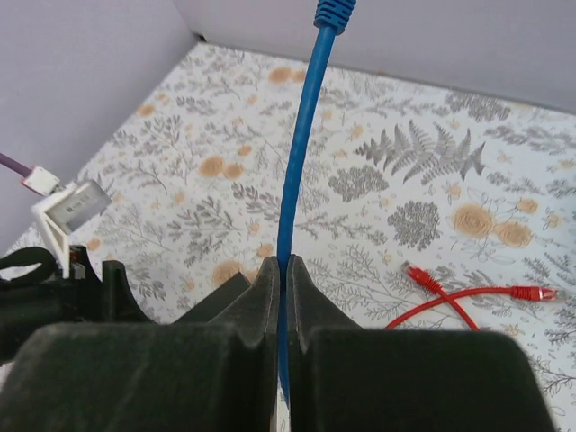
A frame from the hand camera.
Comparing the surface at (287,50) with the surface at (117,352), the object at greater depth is the surface at (287,50).
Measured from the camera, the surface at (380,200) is 427 mm away.
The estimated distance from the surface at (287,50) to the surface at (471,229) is 434 mm.
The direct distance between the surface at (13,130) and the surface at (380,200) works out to 576 mm.
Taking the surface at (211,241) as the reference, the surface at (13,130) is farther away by 89 mm.
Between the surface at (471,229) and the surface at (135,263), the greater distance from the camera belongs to the surface at (135,263).
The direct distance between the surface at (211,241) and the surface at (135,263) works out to 115 mm.
